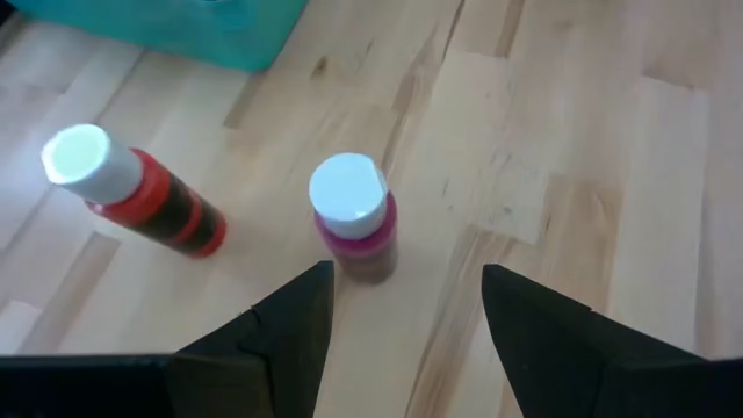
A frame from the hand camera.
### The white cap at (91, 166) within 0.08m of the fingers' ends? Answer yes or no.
no

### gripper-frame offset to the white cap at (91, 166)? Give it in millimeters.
You'd move 117mm to the left, 24mm up and 40mm forward.

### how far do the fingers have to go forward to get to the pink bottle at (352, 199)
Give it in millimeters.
About 26mm along the axis.

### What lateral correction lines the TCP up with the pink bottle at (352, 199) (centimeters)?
Close to 1.8cm to the left.

